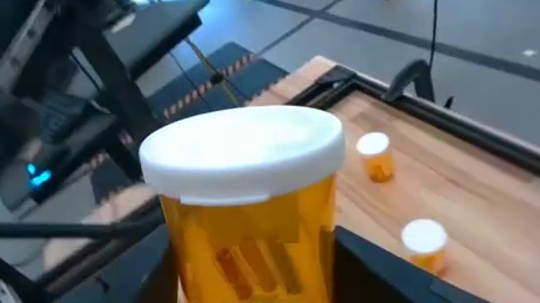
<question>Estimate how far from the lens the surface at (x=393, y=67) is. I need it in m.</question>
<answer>2.33m</answer>
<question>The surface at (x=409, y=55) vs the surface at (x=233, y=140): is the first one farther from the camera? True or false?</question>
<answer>true</answer>
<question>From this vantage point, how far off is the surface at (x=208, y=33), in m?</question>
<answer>3.79m</answer>
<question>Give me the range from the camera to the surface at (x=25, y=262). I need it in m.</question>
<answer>0.70m</answer>
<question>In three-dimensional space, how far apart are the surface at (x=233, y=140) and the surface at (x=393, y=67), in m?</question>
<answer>2.38m</answer>
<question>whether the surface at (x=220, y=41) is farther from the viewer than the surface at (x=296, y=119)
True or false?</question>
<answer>true</answer>
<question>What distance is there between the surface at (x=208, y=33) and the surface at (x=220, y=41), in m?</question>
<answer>0.32m</answer>
